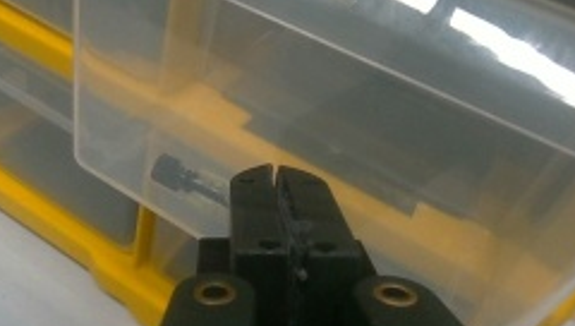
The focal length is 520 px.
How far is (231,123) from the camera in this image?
0.447 feet

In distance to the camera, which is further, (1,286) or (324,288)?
(1,286)

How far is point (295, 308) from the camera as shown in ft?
0.271

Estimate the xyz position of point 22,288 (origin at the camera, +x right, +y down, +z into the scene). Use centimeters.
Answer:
(-12.6, 6.0, 23.2)

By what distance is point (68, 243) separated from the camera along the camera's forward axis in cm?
23.8

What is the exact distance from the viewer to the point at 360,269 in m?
0.084

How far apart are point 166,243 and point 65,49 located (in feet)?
0.291

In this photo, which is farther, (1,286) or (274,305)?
(1,286)

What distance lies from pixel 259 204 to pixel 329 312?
0.086 ft

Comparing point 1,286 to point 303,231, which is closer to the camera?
point 303,231

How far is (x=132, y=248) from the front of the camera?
227 mm

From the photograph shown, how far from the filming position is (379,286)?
78mm

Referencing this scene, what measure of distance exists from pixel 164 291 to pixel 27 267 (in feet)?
0.247

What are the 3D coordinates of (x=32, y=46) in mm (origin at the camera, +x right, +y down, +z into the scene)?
(-97, -45, 189)

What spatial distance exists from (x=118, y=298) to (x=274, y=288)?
0.174m

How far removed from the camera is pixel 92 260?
0.232 meters

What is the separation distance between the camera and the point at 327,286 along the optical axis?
82 millimetres

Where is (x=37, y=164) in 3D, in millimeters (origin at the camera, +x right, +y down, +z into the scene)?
(-120, 0, 236)

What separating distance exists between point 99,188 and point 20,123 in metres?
0.049

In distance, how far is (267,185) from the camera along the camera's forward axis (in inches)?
4.49
